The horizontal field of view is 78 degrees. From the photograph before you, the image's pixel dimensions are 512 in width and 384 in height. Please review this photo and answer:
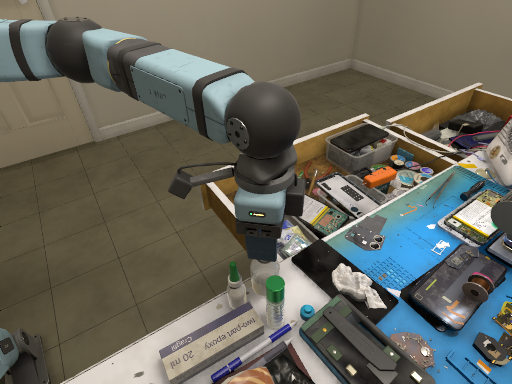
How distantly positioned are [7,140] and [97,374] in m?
2.313

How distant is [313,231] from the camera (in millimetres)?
702

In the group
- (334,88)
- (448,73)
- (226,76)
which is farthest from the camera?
(334,88)

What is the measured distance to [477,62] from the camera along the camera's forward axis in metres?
2.443

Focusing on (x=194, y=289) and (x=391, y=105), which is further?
(x=391, y=105)

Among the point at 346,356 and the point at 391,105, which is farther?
the point at 391,105

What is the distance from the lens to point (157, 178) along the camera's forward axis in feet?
6.663

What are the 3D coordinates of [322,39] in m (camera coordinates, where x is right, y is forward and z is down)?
(0.651, 3.098, -1.492)

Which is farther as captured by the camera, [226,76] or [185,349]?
[185,349]

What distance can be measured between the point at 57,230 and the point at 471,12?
315.1cm

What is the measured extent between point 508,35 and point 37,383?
327.6 cm

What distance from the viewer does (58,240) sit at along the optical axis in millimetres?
1644

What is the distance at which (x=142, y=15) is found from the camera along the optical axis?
2.161m

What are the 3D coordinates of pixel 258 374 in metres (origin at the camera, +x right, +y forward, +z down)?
(0.003, 0.333, 0.192)

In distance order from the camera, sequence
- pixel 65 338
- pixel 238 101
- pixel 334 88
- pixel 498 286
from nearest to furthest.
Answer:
pixel 238 101, pixel 498 286, pixel 65 338, pixel 334 88

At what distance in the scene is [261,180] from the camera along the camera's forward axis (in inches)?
12.85

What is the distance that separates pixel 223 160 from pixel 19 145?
1.403m

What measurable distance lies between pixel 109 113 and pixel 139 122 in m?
0.228

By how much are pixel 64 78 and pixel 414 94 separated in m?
2.831

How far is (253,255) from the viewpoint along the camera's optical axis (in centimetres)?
41.2

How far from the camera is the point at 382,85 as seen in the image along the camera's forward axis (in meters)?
3.074

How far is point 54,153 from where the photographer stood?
7.610ft

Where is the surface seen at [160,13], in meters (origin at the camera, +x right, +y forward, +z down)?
(-0.668, 2.214, -1.248)
